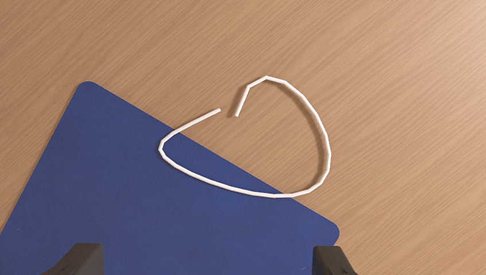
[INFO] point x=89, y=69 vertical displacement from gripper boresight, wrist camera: up by 6.8 centimeters
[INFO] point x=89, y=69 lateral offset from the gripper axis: left by 11.7 centimeters
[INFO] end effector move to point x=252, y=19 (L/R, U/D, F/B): right by 2.2 centimeters, then up by 10.9 centimeters, then forward by 20.4 centimeters
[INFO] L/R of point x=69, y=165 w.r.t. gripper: left
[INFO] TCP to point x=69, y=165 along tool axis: 20.2 centimeters
